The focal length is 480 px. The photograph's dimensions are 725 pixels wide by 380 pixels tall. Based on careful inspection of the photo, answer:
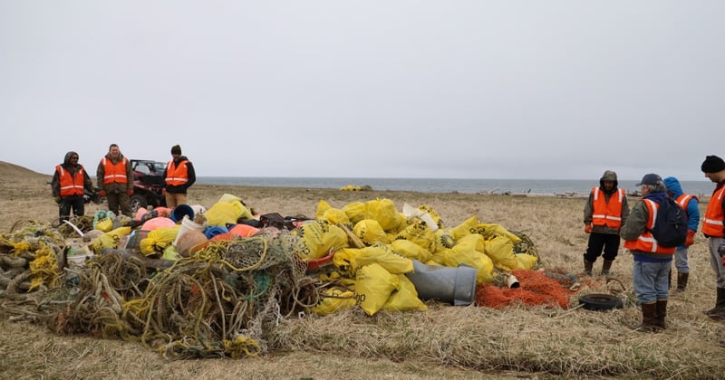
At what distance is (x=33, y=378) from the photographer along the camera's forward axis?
10.1 feet

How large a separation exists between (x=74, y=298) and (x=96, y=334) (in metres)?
0.67

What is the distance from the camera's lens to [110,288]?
13.3 ft

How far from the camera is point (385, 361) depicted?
3.40 meters

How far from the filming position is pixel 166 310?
387 centimetres

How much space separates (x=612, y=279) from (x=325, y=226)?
3.09 metres

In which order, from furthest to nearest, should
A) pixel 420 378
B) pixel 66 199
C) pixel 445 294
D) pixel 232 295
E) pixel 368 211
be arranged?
1. pixel 66 199
2. pixel 368 211
3. pixel 445 294
4. pixel 232 295
5. pixel 420 378

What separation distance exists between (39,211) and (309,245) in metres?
9.60

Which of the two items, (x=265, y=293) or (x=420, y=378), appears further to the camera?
(x=265, y=293)

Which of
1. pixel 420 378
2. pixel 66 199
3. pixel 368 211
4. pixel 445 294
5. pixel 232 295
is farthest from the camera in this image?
pixel 66 199

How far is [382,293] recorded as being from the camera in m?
4.27

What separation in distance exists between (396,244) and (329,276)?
0.79 meters

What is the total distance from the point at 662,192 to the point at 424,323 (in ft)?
7.62

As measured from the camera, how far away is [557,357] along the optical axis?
335 cm

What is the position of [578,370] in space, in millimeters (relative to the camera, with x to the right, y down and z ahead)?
(1488, 1244, 3270)

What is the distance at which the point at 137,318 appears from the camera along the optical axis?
3824 mm

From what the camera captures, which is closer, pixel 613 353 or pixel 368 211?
pixel 613 353

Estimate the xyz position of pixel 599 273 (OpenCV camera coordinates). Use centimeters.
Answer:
(311, 110, 624)

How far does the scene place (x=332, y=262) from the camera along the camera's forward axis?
4.80 meters

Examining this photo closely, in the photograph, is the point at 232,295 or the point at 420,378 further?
the point at 232,295

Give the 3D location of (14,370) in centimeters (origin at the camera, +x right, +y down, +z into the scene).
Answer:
(-233, 121, 317)

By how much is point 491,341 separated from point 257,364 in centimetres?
172

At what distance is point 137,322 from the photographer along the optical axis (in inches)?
153
